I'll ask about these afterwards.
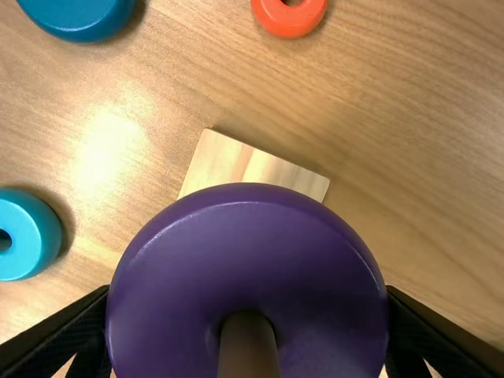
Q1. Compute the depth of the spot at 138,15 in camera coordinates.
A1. 181 millimeters.

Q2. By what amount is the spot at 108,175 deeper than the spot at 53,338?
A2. 131 millimeters.

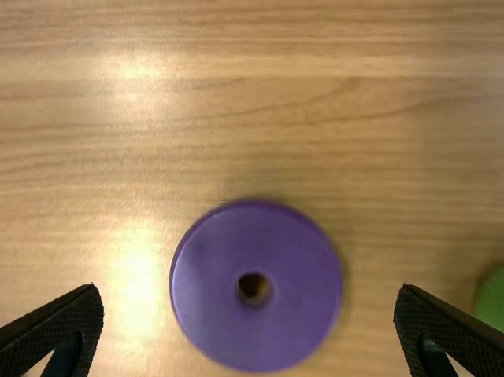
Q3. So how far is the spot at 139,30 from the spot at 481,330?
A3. 177 millimeters.

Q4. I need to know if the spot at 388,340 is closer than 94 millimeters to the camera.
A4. Nope.

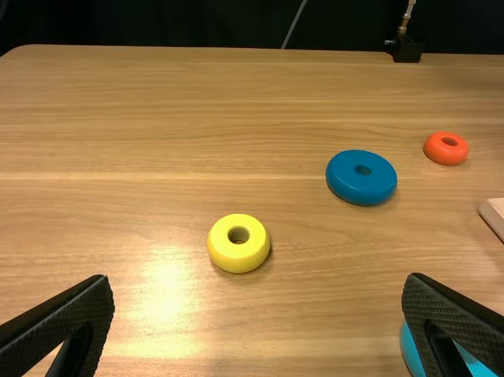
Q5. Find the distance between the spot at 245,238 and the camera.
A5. 239 millimeters.

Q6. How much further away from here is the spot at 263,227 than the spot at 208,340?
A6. 45 millimeters.

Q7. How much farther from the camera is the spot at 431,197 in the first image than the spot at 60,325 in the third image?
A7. 147 millimeters.

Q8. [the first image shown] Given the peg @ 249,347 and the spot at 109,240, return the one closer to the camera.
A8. The peg @ 249,347.

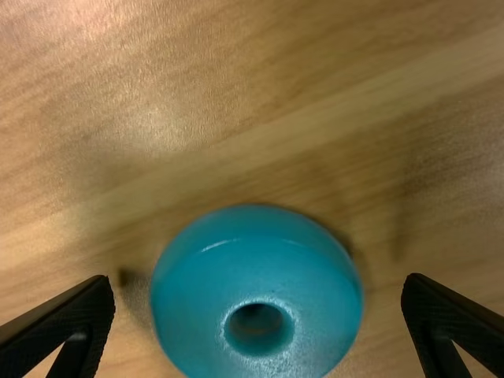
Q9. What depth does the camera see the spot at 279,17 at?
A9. 76 millimeters.

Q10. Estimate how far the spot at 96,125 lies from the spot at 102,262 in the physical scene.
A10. 44 millimeters.

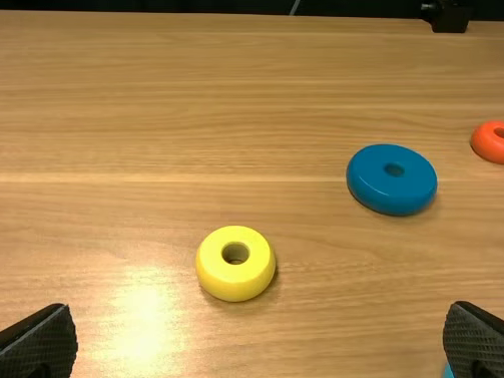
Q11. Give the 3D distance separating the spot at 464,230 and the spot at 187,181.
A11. 207 millimeters.

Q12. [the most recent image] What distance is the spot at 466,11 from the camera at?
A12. 520 millimeters.

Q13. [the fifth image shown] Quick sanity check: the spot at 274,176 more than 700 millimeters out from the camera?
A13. Nope.

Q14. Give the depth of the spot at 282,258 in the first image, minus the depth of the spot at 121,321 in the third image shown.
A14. -122 millimeters.

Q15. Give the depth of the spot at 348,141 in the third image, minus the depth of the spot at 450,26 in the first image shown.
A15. 175 millimeters.

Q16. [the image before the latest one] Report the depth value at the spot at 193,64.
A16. 79 millimeters.

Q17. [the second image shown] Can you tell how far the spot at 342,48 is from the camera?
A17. 145 millimeters.

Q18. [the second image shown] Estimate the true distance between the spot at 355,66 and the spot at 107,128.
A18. 127 millimeters.

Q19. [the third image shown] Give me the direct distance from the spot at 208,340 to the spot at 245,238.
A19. 76 millimeters.

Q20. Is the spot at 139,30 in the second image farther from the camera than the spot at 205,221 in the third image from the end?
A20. Nope.

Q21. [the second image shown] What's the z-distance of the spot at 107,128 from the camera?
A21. 156 millimeters.

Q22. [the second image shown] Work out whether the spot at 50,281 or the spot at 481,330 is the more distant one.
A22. The spot at 50,281.

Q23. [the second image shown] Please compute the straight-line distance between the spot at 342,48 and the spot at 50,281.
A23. 190 millimeters.

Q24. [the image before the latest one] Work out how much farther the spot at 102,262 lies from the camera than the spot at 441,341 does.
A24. 31 millimeters.

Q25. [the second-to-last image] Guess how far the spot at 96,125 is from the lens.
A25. 84 millimeters.

